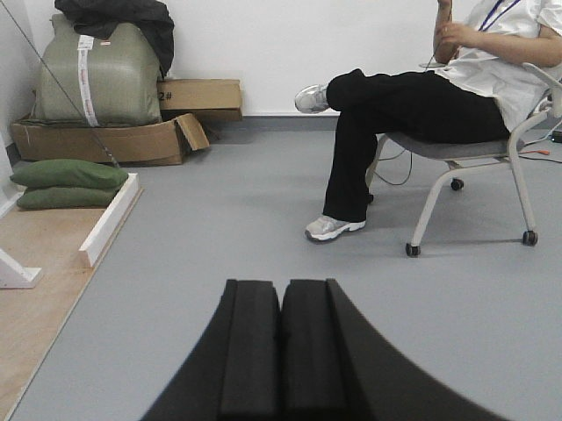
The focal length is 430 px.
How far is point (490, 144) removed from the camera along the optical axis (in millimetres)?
1551

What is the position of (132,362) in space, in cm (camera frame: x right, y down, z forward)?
(-41.5, 46.4, 123.1)

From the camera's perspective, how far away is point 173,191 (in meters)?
2.170

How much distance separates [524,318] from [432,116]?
70.0 centimetres

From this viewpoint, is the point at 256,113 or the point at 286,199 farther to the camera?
the point at 256,113

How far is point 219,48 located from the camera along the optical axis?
269.3 centimetres

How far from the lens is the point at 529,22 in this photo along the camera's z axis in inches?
60.40

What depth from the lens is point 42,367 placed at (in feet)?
3.995

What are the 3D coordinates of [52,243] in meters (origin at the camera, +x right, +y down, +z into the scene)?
(-0.899, 0.181, 1.732)

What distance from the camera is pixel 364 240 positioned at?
1771 millimetres

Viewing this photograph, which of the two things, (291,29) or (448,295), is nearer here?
(448,295)

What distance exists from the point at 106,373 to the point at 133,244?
638mm

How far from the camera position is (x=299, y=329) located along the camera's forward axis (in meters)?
0.104

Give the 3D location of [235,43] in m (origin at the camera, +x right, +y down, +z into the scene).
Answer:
(-0.273, -0.947, 2.676)

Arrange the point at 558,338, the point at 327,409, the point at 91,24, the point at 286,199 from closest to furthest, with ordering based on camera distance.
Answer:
the point at 327,409 → the point at 558,338 → the point at 286,199 → the point at 91,24

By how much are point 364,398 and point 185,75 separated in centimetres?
289.1

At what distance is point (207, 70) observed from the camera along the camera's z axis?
2763mm

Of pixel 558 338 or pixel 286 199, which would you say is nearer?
pixel 558 338

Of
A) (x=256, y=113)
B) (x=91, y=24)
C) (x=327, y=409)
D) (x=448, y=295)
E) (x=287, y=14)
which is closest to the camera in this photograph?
(x=327, y=409)

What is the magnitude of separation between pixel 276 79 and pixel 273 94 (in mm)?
99

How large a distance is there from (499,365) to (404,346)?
0.837 ft

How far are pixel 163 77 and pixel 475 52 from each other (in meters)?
1.757

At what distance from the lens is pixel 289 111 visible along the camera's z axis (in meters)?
2.889
